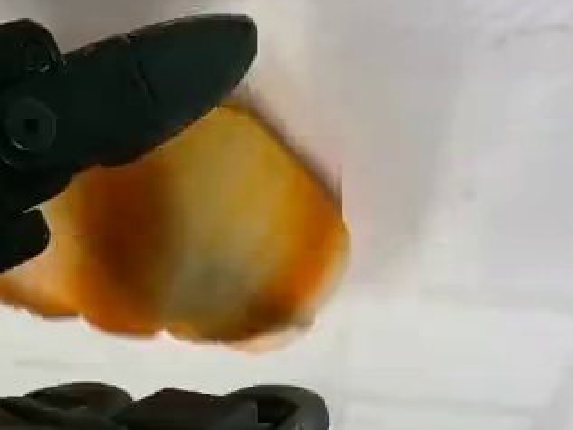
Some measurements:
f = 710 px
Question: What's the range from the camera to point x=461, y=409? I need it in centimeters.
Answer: Roughly 29.2 cm

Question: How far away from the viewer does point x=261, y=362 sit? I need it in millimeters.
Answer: Roughly 282 mm

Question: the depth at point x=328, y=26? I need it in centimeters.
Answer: Roughly 15.8 cm

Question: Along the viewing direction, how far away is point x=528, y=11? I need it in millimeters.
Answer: Roughly 150 mm

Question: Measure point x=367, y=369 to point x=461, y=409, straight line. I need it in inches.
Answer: Roughly 1.8 in

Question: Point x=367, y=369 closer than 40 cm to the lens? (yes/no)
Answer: Yes

